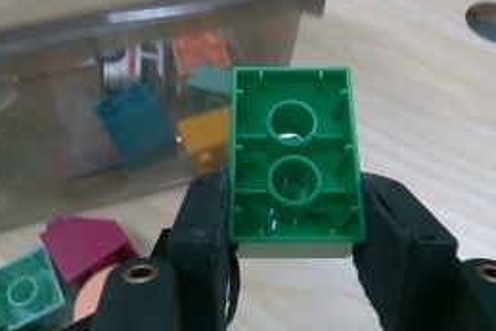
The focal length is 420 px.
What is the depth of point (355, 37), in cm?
30.7
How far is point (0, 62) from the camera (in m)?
0.116
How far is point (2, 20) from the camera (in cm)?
31.5
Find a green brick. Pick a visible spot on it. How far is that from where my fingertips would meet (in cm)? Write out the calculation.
Where the fingertips would meet: pixel (290, 202), depth ≈ 11.2 cm
Green brick: pixel (295, 217), depth ≈ 9.3 cm
Forward = object depth − fingertip depth = 9.3 − 11.2 = -1.9 cm
Right of the fingertips ≈ 0.0 cm
Down from the fingertips ≈ 0.2 cm
Total distance = √(forward² + right² + down²) = √((-1.9)² + 0.0² + 0.2²) = 1.9 cm
